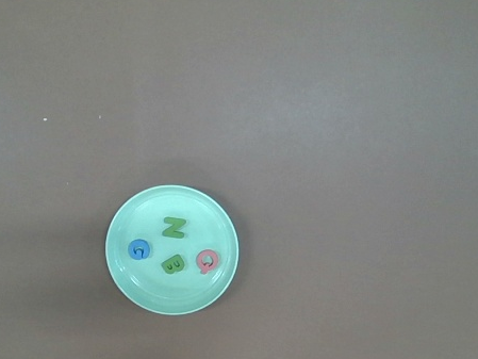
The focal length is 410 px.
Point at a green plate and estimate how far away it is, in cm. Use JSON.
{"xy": [171, 248], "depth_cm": 63.7}
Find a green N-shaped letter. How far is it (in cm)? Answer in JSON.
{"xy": [177, 224], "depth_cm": 62.9}
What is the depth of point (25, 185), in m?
0.625
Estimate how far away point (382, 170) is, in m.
0.612
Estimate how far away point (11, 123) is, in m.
0.608
